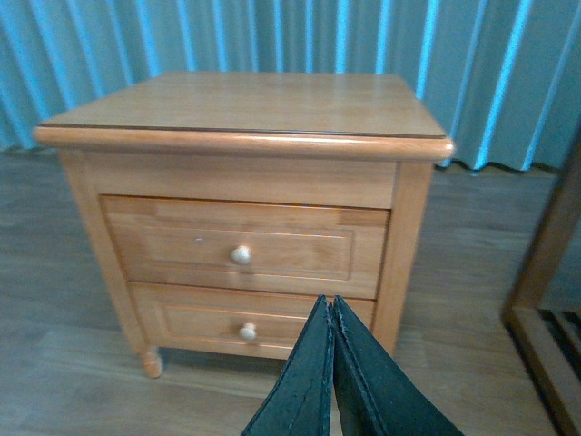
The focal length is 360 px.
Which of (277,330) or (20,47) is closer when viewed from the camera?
(277,330)

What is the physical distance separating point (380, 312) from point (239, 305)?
21.0 centimetres

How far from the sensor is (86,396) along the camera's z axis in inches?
26.30

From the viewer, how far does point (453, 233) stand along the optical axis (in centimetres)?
109.7

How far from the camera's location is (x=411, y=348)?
746mm

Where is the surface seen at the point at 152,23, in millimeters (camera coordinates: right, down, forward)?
(-530, -765, 1376)

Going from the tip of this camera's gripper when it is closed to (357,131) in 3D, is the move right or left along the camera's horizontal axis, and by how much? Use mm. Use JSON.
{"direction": "right", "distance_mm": 64}

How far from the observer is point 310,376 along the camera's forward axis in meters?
0.069

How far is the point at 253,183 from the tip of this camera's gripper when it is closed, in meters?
0.347

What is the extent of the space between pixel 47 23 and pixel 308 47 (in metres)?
1.045

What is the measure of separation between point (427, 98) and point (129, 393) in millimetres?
1355

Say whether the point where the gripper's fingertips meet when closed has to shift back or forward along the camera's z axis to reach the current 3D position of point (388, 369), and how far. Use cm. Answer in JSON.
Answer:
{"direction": "back", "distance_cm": 3.0}

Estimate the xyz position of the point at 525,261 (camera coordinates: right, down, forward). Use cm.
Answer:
(46.9, 7.8, 71.7)

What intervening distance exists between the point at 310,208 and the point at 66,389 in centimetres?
60.9

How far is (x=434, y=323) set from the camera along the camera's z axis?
79.9 centimetres

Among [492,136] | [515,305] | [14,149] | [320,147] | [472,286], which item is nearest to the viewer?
[320,147]

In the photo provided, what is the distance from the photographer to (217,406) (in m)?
0.648

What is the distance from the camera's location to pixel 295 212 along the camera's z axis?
0.451 m

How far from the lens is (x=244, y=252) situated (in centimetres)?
48.0

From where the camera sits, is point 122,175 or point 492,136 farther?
point 492,136

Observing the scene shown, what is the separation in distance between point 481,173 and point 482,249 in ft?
1.877

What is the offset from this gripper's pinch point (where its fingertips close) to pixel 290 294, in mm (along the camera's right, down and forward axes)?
(-8, 83, 427)

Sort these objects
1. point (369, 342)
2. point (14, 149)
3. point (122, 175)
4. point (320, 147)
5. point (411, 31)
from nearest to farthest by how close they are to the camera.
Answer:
1. point (369, 342)
2. point (320, 147)
3. point (122, 175)
4. point (411, 31)
5. point (14, 149)

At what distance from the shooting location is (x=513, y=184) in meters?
1.384

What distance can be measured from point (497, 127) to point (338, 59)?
26.92 inches

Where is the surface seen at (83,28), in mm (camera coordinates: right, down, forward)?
(-818, -766, 1414)

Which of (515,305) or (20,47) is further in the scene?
(20,47)
